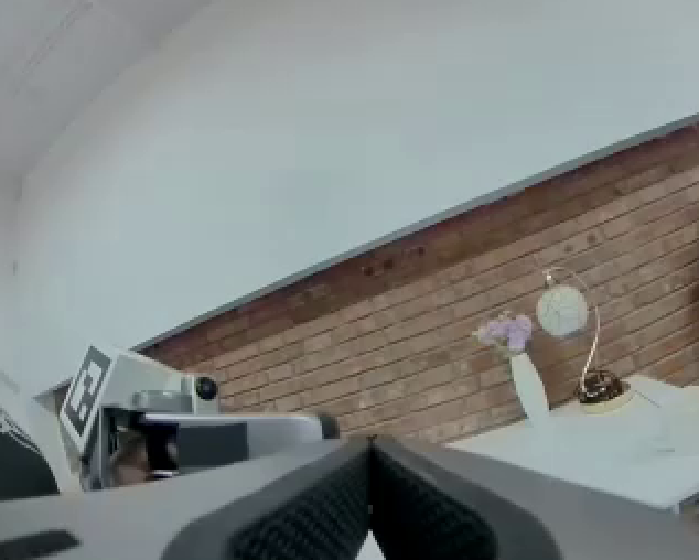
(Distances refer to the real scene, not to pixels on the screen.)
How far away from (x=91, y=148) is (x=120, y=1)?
848mm

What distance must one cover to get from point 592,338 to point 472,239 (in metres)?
0.498

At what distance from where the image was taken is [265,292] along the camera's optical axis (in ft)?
3.922

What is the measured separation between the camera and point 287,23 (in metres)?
1.236

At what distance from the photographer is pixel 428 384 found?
3.427ft

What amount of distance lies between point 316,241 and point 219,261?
0.402 metres

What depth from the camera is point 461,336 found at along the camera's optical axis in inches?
40.45

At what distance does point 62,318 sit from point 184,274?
1.038 meters

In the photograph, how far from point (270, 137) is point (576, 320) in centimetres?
116.8

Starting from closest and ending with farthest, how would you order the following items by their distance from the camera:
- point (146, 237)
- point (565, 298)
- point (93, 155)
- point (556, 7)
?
point (565, 298), point (556, 7), point (146, 237), point (93, 155)

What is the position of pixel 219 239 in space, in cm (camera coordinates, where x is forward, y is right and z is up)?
(121.5, -49.1, 15.2)

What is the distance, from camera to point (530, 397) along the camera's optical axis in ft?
2.758

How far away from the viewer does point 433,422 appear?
1.023 meters

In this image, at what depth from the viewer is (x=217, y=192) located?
123.6cm

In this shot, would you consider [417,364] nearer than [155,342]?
Yes

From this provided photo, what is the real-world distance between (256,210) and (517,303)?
94.0 cm

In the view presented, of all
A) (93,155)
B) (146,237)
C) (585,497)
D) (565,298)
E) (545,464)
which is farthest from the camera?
(93,155)

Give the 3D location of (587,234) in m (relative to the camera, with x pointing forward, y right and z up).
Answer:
(0.919, 0.764, 0.143)

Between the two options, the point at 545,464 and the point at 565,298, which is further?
the point at 565,298

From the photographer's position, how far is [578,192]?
0.940 metres

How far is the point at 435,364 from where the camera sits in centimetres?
104.5

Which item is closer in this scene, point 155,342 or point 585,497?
point 585,497

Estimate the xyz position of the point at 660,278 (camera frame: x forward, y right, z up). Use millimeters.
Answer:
(817, 987, -2)
